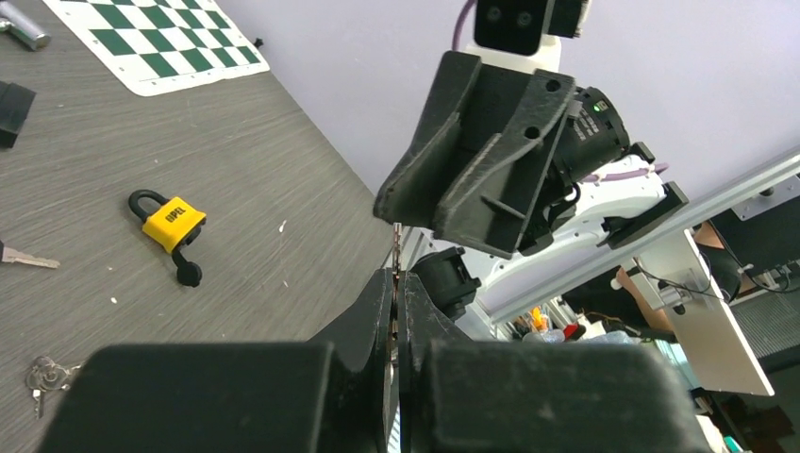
Please provide the x, y, z coordinates, in meters, of the yellow padlock in a frame centered at the closed fingertips of the gripper and aligned with the camera (x forward, y left, z up). [0.229, 0.211, 0.020]
In meters, how far is the thin metal key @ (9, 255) from the fingertips along x, y and z, given camera axes x forward, y left, z up? Positive values mean it lies in that axis's positive direction from the fingertips. [0.135, 0.271, -0.001]
